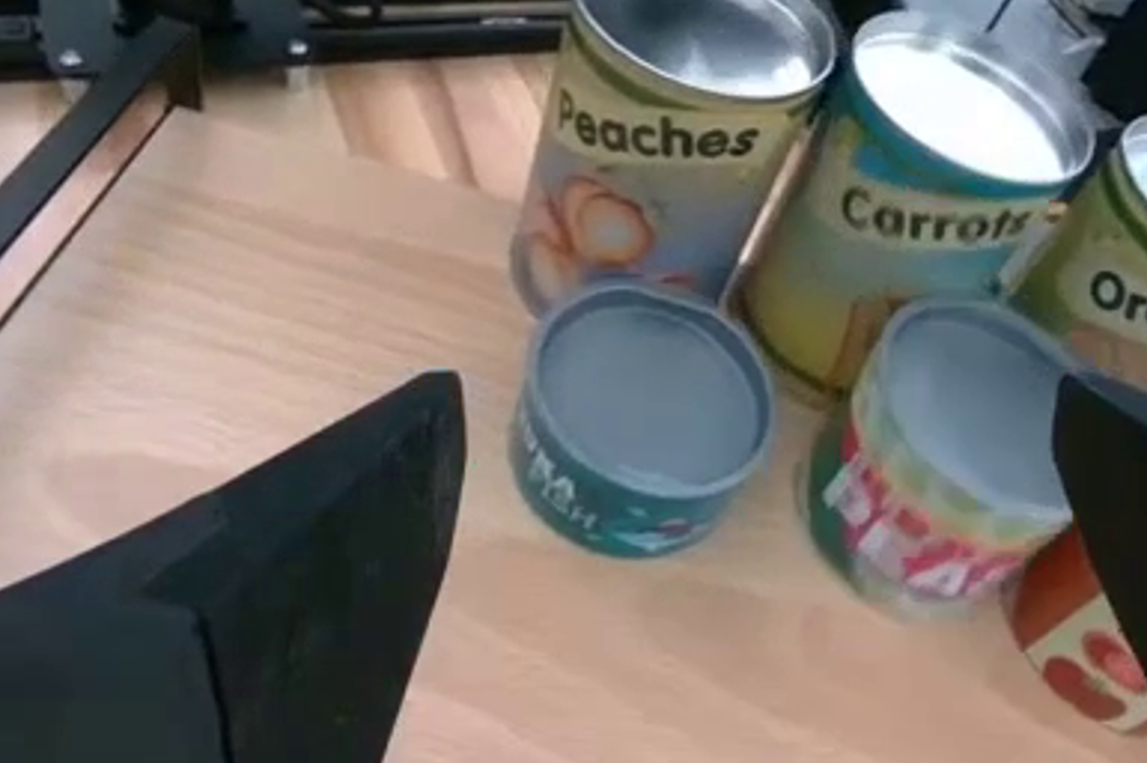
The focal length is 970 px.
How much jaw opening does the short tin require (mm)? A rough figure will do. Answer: 60 mm
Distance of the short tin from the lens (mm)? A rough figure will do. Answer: 234 mm
